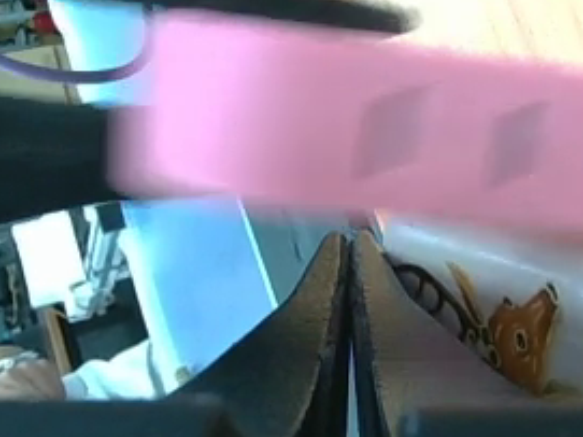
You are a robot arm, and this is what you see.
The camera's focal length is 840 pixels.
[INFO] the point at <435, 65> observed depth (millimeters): 74
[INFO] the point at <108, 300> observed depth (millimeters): 1120
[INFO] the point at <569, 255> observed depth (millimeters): 91
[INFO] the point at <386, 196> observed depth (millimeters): 79
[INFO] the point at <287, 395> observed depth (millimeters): 78
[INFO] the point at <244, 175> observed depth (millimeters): 78
